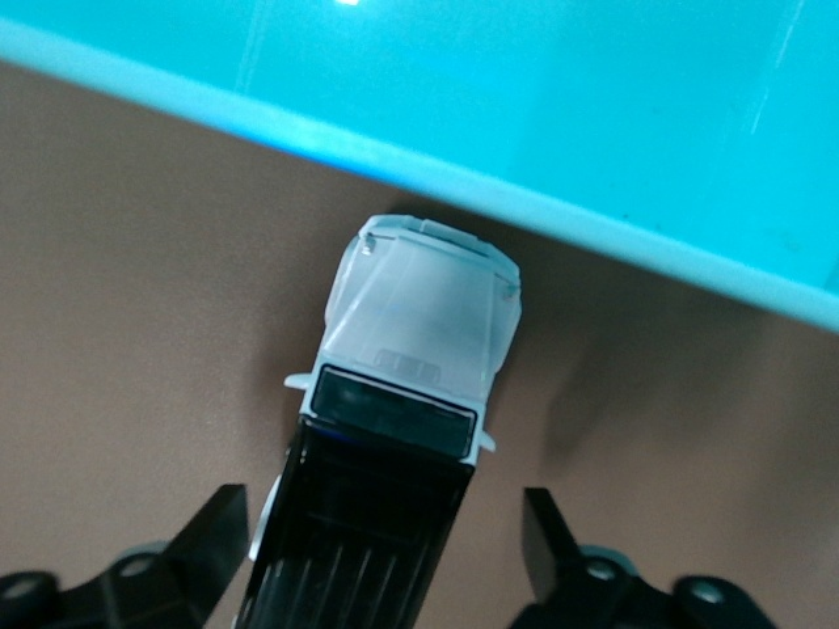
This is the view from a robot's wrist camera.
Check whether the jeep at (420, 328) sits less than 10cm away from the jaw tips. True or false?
True.

